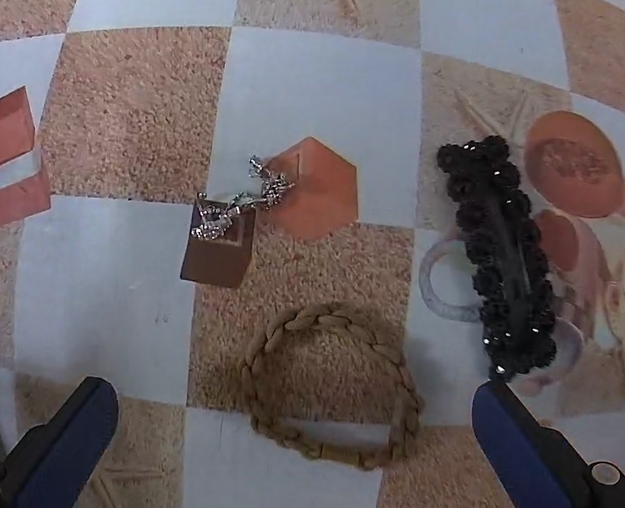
Operator: How far is pixel (255,284) from me, looking through this camera, in cm?
Robot: 13.1
Operator: How far is pixel (137,255) from me, looking through this camera, in cm?
Robot: 12.8
Operator: How far is pixel (430,164) from me, looking through this camera, in cm?
Robot: 13.7
Operator: How far is pixel (125,426) from me, looking through this camera, in cm?
Robot: 12.5
